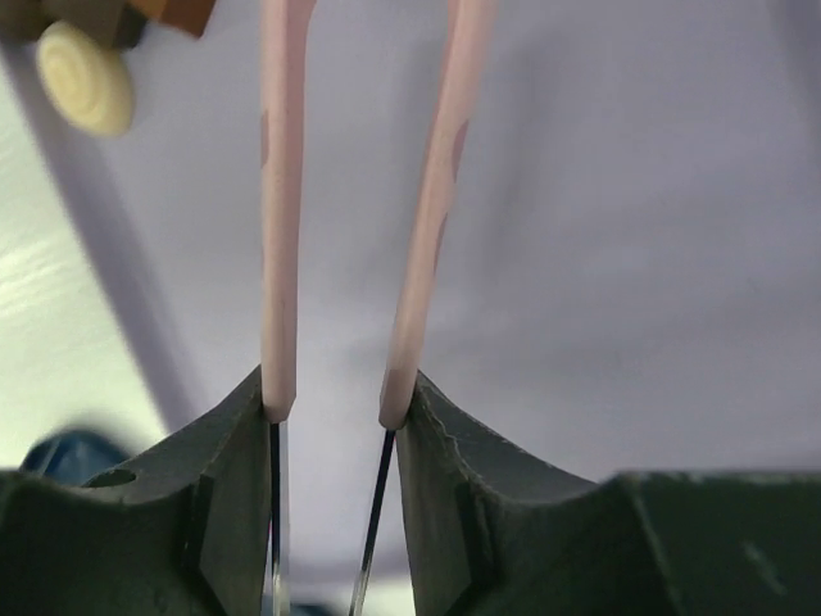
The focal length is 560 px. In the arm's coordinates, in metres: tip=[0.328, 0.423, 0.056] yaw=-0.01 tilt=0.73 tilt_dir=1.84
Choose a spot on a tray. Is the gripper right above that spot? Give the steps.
Tray: at (660, 336)
Going straight down, the gripper lands at: (364, 338)
Error right in the picture ≈ 0.089 m
Error up in the picture ≈ 0.007 m
Picture right, in the arm's axes = (cos(yaw), sin(yaw)) = (cos(-0.01), sin(-0.01)) = (1.000, -0.010)
Picture up, in the arm's axes = (-sin(yaw), cos(yaw)) = (0.010, 1.000)
Move = error right × picture right + error up × picture up = 0.089 × (1.000, -0.010) + 0.007 × (0.010, 1.000) = (0.089, 0.006) m
Target = tip + move = (0.328, 0.423) + (0.089, 0.006) = (0.417, 0.429) m
Distance to move = √(0.089² + 0.006²) = 0.089 m
Lined up (within 0.02 m)? 0.089 ≥ 0.02, so no
